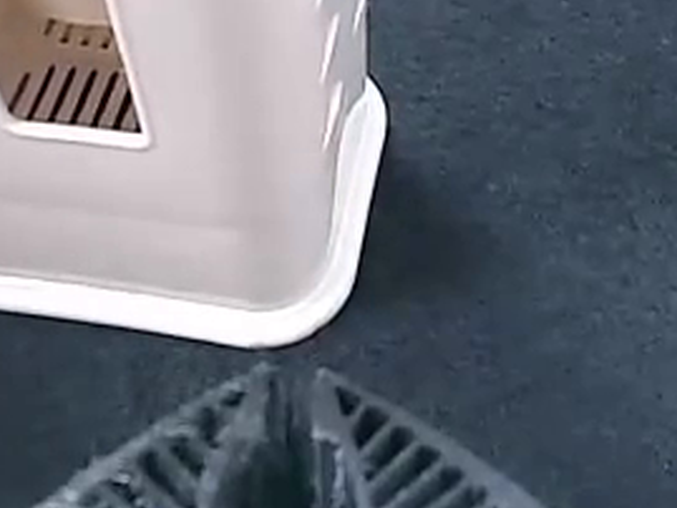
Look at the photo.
| distance from the surface at 177,8 to the surface at 449,494 | 3in. |
| lens-to-surface at 534,315 distance | 8in. |
| the surface at 61,220 camera distance | 7in. |
| camera depth of the surface at 169,448 | 5in. |
| distance the surface at 534,315 to the surface at 169,448 | 4in. |
